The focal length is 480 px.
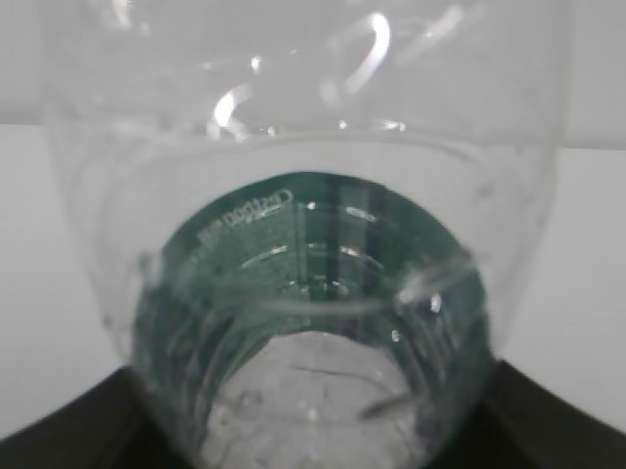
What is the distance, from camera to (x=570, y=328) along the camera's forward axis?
0.748ft

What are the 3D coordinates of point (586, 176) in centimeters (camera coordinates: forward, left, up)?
(33.2, -18.6, 2.8)

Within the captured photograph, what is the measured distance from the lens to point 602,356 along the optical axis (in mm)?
216

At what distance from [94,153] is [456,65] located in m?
0.26

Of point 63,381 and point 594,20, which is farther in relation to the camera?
point 594,20

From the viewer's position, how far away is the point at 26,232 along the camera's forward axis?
0.27 m

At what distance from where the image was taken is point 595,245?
0.28 meters

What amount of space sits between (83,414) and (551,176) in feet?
1.08

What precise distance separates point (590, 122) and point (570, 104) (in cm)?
2.7

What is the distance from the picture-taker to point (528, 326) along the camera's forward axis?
228mm

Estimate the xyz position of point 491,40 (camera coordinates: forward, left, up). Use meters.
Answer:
(0.341, -0.124, 0.124)

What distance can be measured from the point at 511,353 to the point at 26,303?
0.23 meters

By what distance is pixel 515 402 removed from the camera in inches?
2.90

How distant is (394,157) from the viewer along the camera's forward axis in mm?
339

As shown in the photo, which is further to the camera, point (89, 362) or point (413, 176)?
point (413, 176)

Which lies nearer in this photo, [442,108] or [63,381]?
[63,381]

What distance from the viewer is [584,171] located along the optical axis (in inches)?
13.24

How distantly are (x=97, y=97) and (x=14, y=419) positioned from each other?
0.23 m

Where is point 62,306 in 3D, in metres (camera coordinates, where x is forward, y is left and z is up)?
(0.230, 0.120, -0.042)

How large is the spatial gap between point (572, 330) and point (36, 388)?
0.775 ft

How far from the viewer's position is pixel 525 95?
1.161ft
